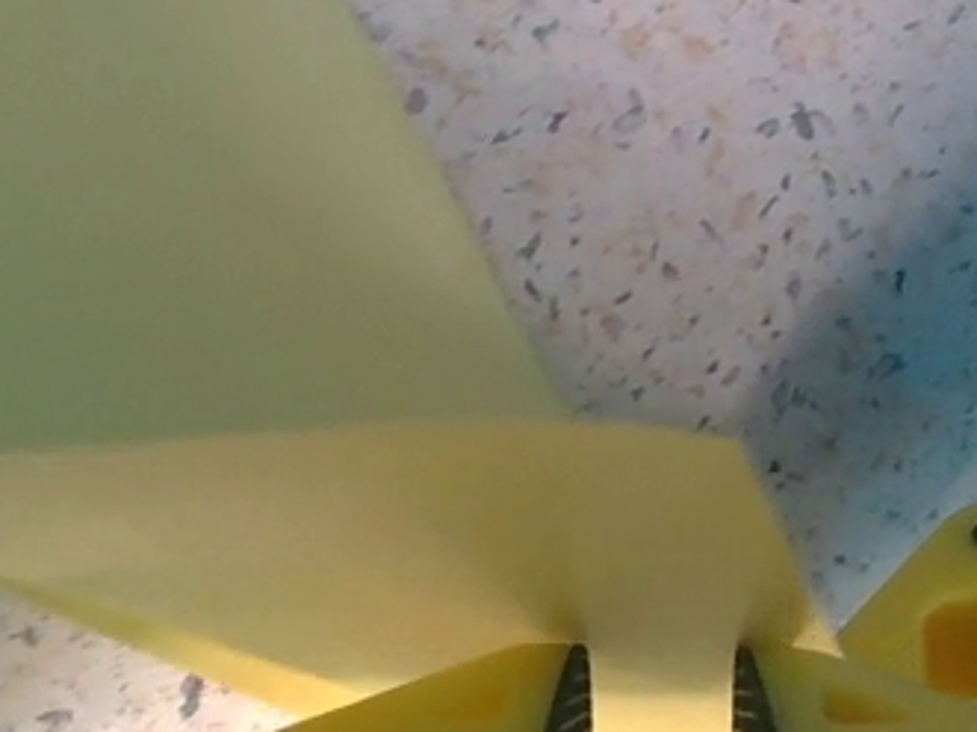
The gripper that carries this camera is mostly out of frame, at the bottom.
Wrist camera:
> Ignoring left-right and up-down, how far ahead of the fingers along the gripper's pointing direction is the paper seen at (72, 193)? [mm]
24mm
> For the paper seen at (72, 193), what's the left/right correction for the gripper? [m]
Left: 0.052m
